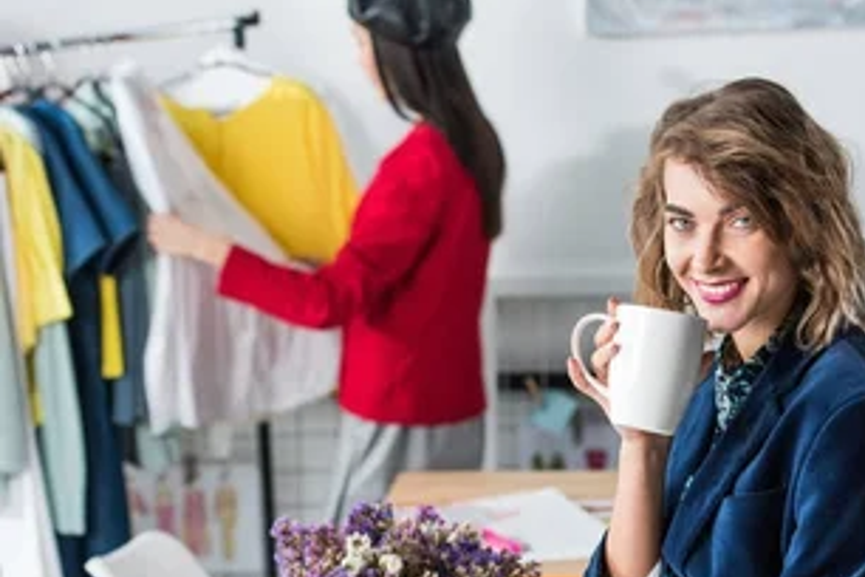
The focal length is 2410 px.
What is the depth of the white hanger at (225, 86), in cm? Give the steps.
Endpoints: (164, 91), (273, 78)
Physical size ≈ 20.3 cm
Apparent size = √((273 - 164)² + (91 - 78)²) = 110 px
Distance from the camera = focal length · physical size / apparent size = 2410 · 20.3 / 110 = 444.8 cm
